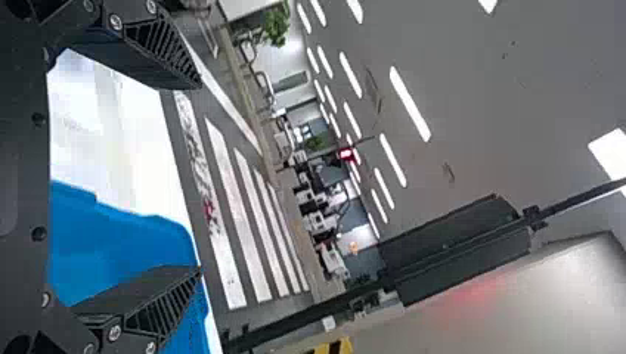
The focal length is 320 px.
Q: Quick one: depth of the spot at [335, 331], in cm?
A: 248.4
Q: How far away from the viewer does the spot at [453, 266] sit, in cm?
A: 158.9
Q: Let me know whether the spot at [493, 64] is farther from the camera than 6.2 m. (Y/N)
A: N
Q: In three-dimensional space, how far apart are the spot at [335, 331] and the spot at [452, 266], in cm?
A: 128.9
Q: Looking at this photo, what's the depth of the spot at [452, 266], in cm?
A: 158.8
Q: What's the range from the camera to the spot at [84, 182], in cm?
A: 38.9
